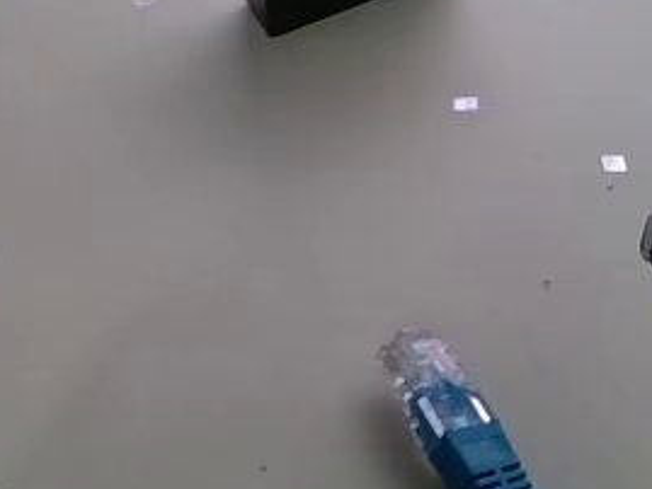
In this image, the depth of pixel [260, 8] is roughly 24.2 centimetres.
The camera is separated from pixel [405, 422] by 16.9 centimetres.
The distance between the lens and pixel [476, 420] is 16.0 centimetres.
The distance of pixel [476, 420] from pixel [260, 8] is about 12.7 centimetres.
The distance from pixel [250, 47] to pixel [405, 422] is 11.3 centimetres.
